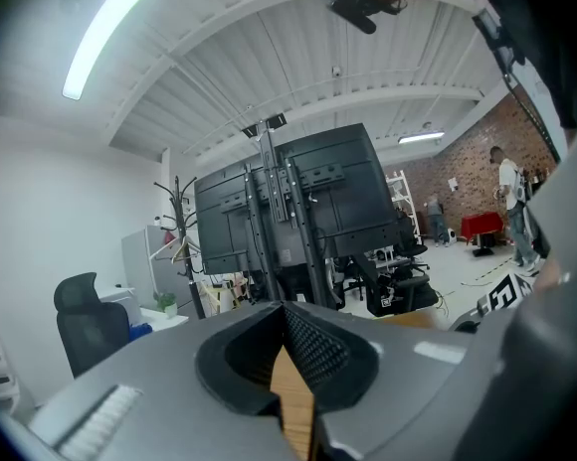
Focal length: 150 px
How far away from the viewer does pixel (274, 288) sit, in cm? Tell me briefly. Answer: From the viewpoint of this photo, pixel (274, 288) is 63.5 cm away.
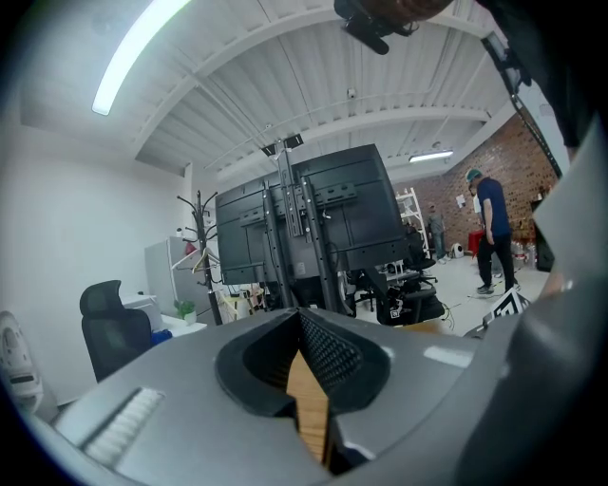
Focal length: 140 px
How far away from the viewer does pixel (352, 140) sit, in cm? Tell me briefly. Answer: From the viewpoint of this photo, pixel (352, 140) is 214.1 cm away.
